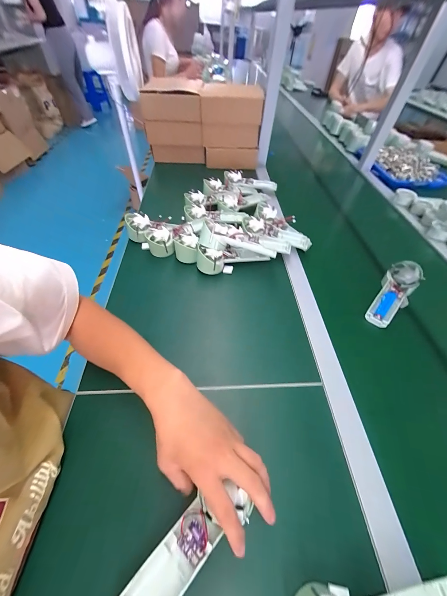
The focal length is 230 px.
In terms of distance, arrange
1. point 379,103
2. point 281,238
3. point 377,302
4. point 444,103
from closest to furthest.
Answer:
point 377,302 → point 281,238 → point 379,103 → point 444,103

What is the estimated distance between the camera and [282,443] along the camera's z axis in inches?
15.56

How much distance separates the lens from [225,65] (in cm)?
204.7

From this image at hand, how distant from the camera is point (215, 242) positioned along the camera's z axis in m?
0.502

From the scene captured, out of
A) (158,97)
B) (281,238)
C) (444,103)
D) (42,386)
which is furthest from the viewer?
(444,103)

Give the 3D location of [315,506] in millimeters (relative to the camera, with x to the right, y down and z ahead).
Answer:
(136, 307, 335)

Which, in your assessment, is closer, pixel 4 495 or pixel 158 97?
pixel 4 495

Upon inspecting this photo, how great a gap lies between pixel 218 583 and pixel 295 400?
0.958 ft

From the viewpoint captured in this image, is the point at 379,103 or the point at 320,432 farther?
the point at 379,103

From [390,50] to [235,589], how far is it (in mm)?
2204

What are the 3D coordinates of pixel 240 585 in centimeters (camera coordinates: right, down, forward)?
(2.5, 42.5, 33.5)

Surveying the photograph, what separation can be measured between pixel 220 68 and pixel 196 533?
3.022 metres

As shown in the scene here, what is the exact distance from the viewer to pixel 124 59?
1.451 m

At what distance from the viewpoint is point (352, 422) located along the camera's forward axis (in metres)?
0.348

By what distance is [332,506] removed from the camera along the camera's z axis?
0.325 m

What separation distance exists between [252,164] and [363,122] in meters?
0.778

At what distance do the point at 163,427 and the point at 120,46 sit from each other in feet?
7.047

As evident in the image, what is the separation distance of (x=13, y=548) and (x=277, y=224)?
682mm

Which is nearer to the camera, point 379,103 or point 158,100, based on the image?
point 158,100

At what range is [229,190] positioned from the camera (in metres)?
0.712

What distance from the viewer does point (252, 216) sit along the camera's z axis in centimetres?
58.9

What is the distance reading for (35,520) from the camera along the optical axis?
0.812ft

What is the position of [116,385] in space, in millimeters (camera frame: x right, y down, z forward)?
(-169, 137, 358)
